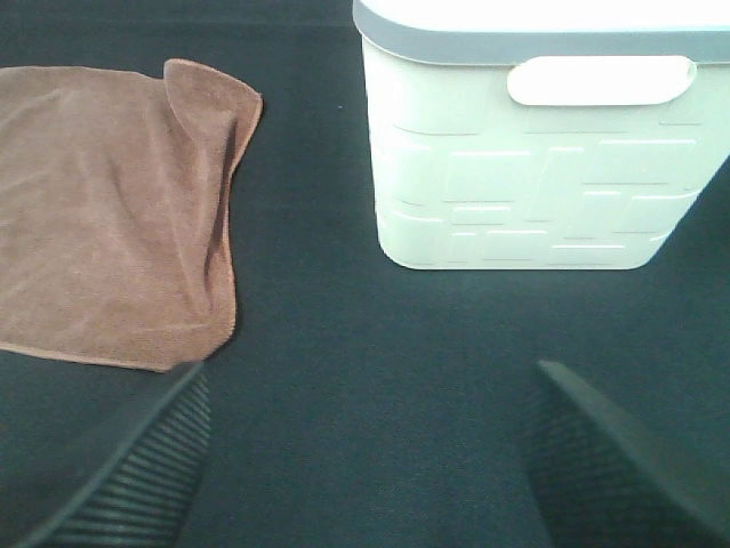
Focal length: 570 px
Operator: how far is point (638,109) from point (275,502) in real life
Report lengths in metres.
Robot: 0.298 metres.
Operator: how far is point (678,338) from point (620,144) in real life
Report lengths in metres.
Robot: 0.163 metres.
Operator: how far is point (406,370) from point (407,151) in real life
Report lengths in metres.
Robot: 0.150 metres.
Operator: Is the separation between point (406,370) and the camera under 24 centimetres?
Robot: No.
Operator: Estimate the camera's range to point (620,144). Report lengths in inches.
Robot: 12.8 inches.
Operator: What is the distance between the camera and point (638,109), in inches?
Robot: 11.9 inches.
